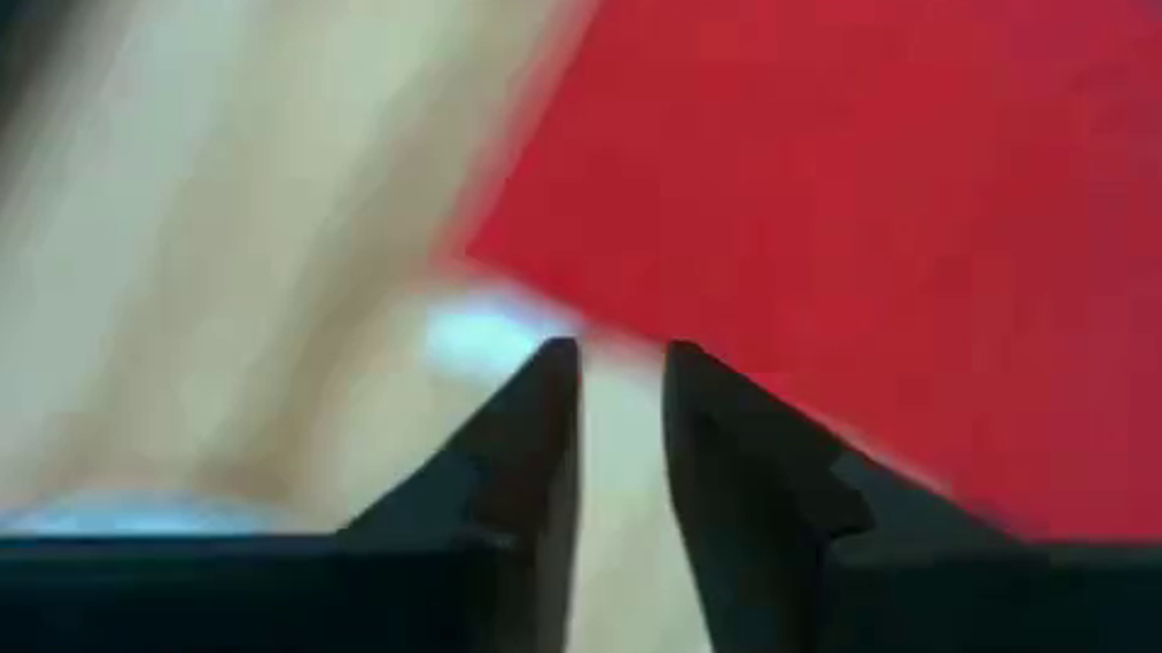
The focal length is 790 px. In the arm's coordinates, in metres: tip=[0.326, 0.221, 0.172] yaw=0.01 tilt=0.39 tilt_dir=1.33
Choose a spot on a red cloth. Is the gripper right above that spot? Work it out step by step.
Red cloth: at (919, 164)
Going straight down, the gripper lands at: (532, 303)
Gap right in the image ≈ 0.142 m
Gap up in the image ≈ 0.050 m
Image right, in the arm's axes = (cos(yaw), sin(yaw)) = (cos(0.01), sin(0.01)) = (1.000, 0.010)
Image up, in the arm's axes = (-sin(yaw), cos(yaw)) = (-0.010, 1.000)
Move = gap right * image right + gap up * image up = 0.142 * (1.000, 0.010) + 0.050 * (-0.010, 1.000) = (0.141, 0.051) m
Goal = tip + move = (0.326, 0.221) + (0.141, 0.051) = (0.467, 0.272) m
Length of the move = sqrt(0.141^2 + 0.051^2) = 0.150 m
Lined up (within 0.02 m)? 0.150 >= 0.02, so no
